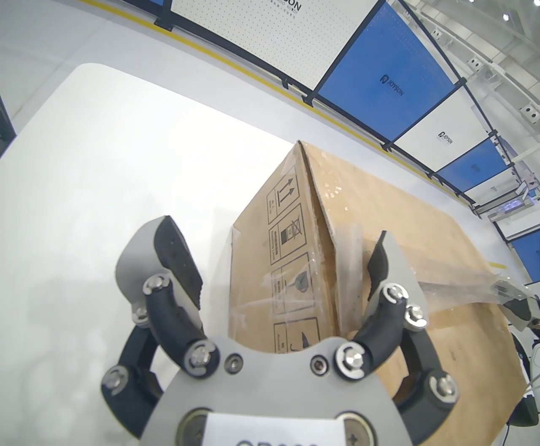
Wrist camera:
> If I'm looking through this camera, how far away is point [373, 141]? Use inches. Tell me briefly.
Seen from the camera, point [373, 141] lies at a depth of 108.5in.
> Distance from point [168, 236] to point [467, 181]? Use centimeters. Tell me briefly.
distance from point [467, 181] to point [168, 236] is roughly 526.3cm
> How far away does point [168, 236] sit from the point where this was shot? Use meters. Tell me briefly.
The distance from the camera to point [168, 236] is 0.101m.
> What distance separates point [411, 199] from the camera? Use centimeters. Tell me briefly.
In camera coordinates, point [411, 199] has a depth of 23.2cm.
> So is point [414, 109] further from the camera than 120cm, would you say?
Yes.
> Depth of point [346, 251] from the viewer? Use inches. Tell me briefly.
From where the picture was taken, point [346, 251] is about 4.7in away.
